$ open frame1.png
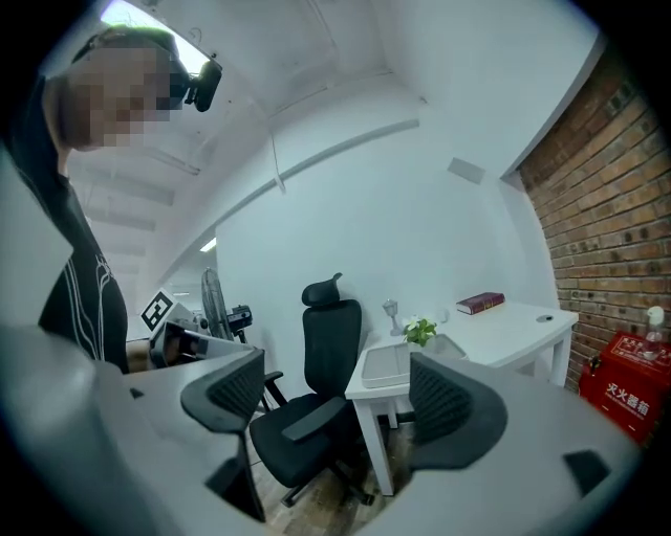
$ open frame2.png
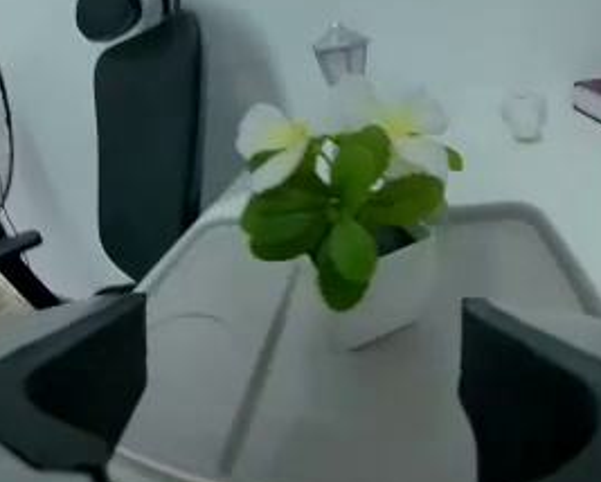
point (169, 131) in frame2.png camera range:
1.3 feet
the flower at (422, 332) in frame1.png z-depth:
1.3 feet
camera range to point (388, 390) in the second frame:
0.6 feet
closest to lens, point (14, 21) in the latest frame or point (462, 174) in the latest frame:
point (462, 174) in the latest frame
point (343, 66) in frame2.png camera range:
1.3 feet
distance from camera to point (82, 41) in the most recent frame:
2.1 feet
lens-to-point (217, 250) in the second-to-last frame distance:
4.9 feet
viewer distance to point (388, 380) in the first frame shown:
1.2 feet
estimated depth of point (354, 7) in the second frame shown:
1.5 feet
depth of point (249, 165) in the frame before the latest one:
4.4 feet
